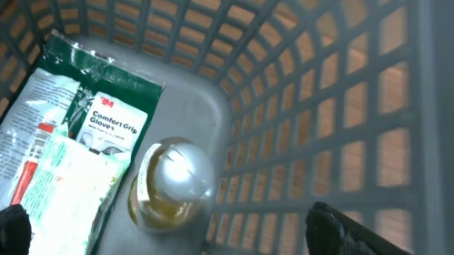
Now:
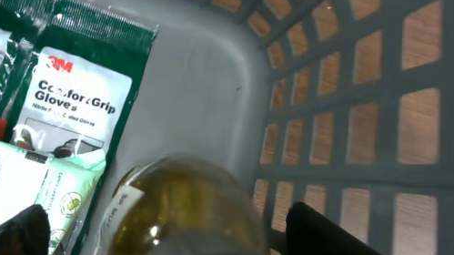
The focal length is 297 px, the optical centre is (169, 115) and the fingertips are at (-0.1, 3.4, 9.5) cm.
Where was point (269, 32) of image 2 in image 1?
[231, 91]
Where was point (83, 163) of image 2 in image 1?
[117, 159]
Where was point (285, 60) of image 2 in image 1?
[239, 108]
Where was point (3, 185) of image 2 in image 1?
[75, 165]
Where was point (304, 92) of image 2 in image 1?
[247, 125]
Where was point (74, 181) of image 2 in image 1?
[114, 167]
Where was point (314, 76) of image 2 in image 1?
[252, 116]
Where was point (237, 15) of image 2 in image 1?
[213, 80]
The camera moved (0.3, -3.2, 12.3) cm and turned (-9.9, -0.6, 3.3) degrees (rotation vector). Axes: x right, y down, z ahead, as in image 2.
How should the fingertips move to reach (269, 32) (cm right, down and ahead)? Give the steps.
In image 1: (231, 91)
Lens distortion: small
Without the rotation = (231, 91) rotated by (9.9, 0.6, -3.3) degrees = (233, 34)
Shift in x = 233 - 269 = -36 px
Pixels from centre = 233 - 169 = 64 px
Depth = (focal length × move right - pixels from centre × move ahead) / shift = (297 × 0.3 - 64 × 12.3) / (-36) = (89.1 - 787.2) / (-36) = -698.1 / (-36) = 19.4 cm
Right of the camera = (x - centre x) × depth / focal length = (269 - 169) × 19.4 / 297 = 6.5 cm
Down from the camera = (y - centre y) × depth / focal length = (32 - 115) × 19.4 / 297 = -5.4 cm
From the fingertips = (right, down, depth) - fingertips = (6.5, -5.4, 19.4) - (-0.1, 3.4, 9.5) = (6.6, -8.8, 9.9) cm
Would the fingertips close on that exact spot? no
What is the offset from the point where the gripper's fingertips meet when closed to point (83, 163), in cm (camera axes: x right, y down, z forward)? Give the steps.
In image 1: (117, 159)
Lens distortion: small
Without the rotation = (117, 159) rotated by (9.9, 0.6, -3.3) degrees = (122, 110)
Shift in y = 110 - 163 = -53 px
Pixels from centre = 110 - 115 = -5 px
Depth = (focal length × move down - pixels from centre × move ahead) / shift = (297 × (-3.2) - (-5) × 12.3) / (-53) = (-950.4 - (-61.5)) / (-53) = -888.9 / (-53) = 16.8 cm
Right of the camera = (x - centre x) × depth / focal length = (83 - 169) × 16.8 / 297 = -4.9 cm
Down from the camera = (y - centre y) × depth / focal length = (163 - 115) × 16.8 / 297 = 2.7 cm
From the fingertips = (right, down, depth) - fingertips = (-4.9, 2.7, 16.8) - (-0.1, 3.4, 9.5) = (-4.8, -0.7, 7.3) cm
Would the fingertips close on that exact spot? no
